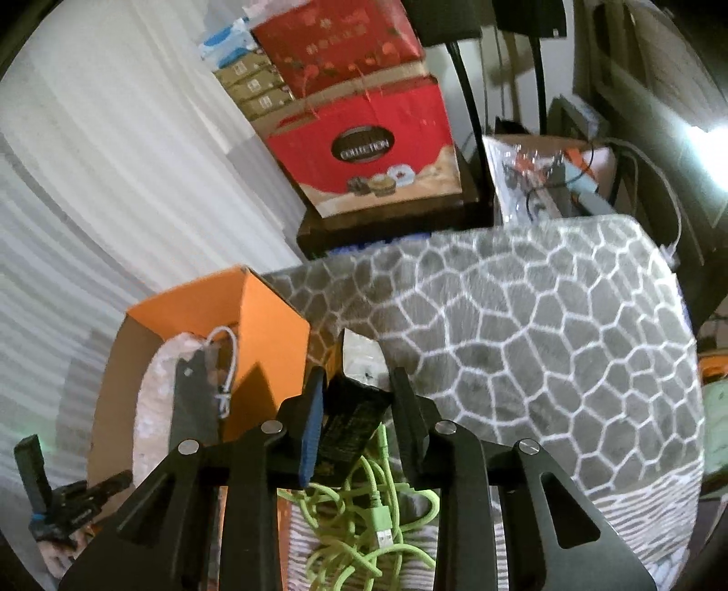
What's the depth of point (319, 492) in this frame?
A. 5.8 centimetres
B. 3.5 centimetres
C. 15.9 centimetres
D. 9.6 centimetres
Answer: C
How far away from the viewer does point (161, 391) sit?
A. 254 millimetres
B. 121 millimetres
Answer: A
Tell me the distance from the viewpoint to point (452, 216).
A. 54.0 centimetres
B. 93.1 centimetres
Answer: A
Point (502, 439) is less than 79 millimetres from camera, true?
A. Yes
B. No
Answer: B
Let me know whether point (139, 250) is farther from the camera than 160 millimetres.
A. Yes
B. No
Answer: A
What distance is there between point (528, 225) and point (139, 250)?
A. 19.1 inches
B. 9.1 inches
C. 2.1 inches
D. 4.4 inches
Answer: A
